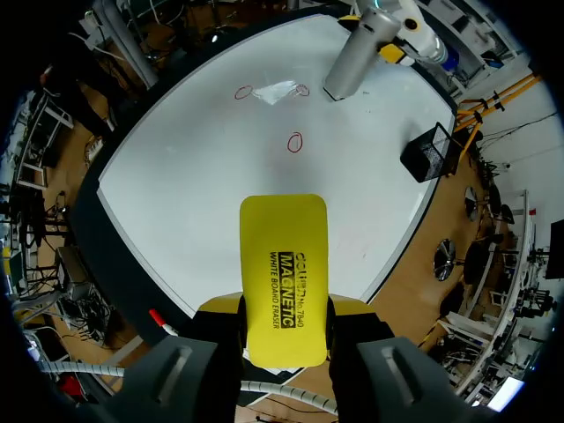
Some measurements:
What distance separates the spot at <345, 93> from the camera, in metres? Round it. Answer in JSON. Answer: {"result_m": 0.26}
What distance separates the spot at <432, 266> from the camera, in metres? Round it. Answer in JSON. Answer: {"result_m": 1.15}
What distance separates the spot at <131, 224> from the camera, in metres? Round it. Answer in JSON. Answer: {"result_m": 0.26}
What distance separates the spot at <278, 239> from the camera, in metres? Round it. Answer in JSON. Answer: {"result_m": 0.09}
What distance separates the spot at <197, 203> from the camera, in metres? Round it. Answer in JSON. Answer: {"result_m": 0.28}
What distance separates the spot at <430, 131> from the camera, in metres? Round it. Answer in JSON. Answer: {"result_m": 0.24}
